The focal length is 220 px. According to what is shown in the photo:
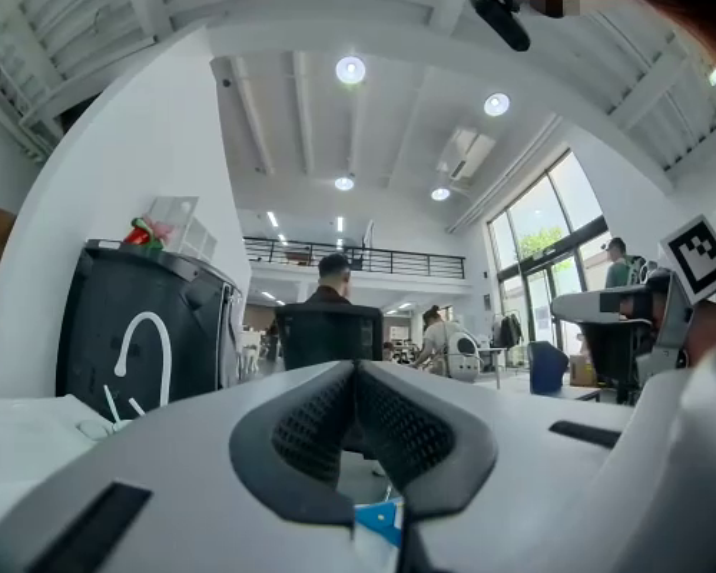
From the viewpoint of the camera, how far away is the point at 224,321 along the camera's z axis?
35.82 inches

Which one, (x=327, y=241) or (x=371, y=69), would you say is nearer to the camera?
(x=371, y=69)

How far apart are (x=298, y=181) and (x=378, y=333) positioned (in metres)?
6.89

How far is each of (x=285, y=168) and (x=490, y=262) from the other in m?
7.02

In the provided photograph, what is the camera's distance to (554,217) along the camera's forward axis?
397.5cm

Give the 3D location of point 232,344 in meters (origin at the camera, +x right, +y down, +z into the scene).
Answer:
(-0.630, 0.308, 1.014)

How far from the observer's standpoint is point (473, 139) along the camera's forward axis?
14.101 feet

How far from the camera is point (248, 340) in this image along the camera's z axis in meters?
3.75

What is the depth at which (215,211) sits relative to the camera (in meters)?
2.67

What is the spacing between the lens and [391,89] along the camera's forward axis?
3.60m

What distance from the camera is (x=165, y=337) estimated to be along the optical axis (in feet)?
1.22

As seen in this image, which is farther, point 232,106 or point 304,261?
point 304,261

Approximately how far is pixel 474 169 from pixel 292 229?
5.92m

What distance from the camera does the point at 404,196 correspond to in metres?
6.84

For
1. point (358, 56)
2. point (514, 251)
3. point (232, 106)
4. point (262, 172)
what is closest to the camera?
point (358, 56)

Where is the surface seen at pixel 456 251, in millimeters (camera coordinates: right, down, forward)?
(3285, -1118, 6853)

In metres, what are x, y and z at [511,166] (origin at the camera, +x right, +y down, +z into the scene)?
(3.841, -2.828, 4.212)

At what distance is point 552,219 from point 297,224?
7.22 meters

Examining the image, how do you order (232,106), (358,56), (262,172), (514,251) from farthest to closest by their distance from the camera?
(262,172) → (514,251) → (232,106) → (358,56)

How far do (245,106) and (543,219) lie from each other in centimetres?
789.4

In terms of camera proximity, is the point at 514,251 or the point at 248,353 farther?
the point at 514,251

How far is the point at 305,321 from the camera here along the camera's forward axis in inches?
35.76

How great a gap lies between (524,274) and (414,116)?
16.171 feet
